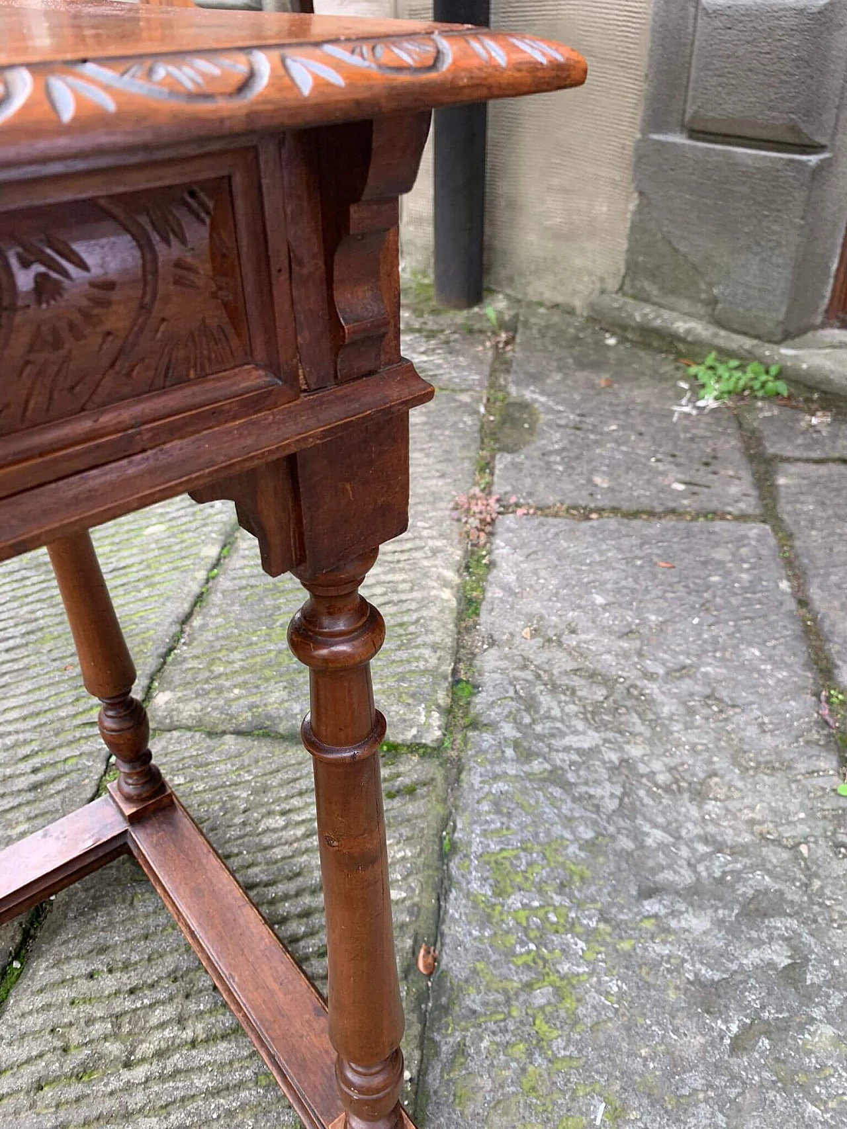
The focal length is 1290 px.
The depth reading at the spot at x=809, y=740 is 1.78 m.
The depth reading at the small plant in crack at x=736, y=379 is 2.60 m.
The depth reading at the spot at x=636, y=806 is 1.70 m.
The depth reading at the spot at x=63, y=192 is 0.95 m.
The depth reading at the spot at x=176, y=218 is 0.99 m.
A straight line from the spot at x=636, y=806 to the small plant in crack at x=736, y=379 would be 1.19 m long.
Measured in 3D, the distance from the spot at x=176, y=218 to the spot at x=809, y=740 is 1.19 m.
